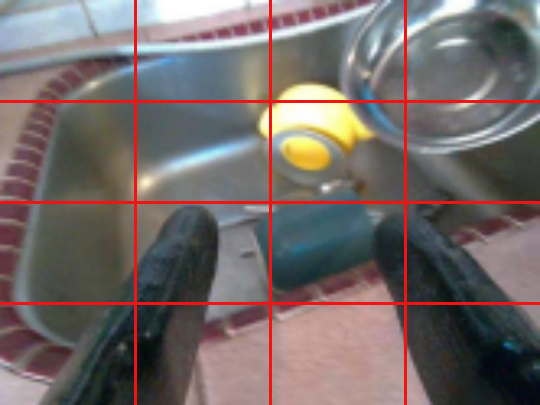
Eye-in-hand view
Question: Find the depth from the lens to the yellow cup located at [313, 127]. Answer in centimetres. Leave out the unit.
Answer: 36.3

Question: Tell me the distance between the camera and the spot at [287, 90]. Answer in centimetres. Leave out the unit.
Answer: 38.7

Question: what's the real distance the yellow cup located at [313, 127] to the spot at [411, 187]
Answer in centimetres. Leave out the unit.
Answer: 13.6

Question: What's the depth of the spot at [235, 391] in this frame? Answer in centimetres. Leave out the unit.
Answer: 11.6

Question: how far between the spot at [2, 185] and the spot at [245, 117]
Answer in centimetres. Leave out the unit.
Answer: 27.2

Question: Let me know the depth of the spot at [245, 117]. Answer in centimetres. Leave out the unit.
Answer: 43.0

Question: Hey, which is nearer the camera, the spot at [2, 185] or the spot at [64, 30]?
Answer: spot at [2, 185]

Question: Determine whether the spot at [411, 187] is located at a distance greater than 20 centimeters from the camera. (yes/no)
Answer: Yes.

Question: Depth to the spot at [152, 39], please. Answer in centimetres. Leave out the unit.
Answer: 37.8

